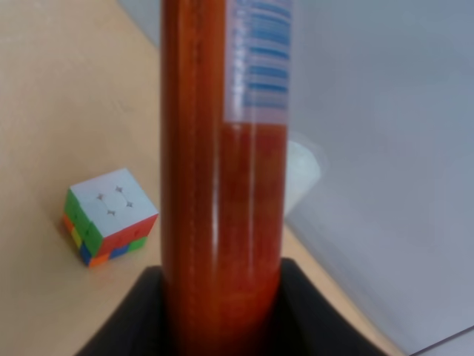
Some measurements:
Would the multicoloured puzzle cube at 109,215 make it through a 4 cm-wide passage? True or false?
false
